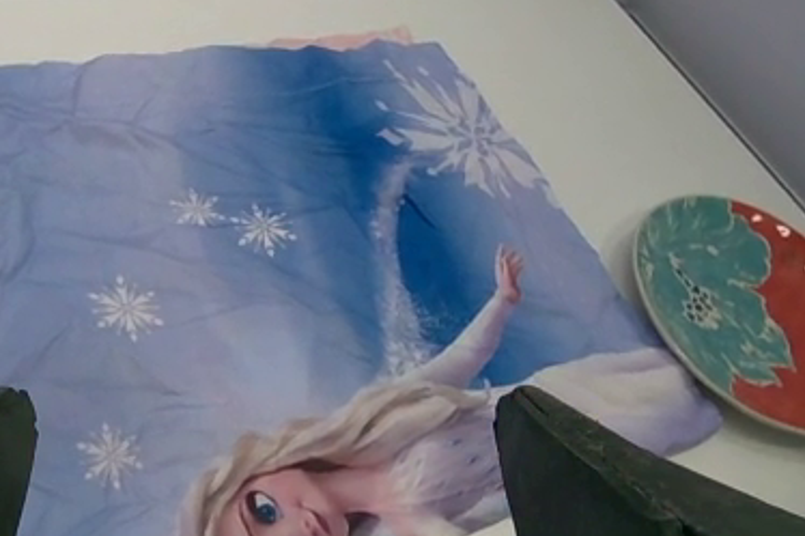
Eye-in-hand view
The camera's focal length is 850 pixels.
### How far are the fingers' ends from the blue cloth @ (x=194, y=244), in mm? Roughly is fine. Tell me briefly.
Estimated at 382 mm.

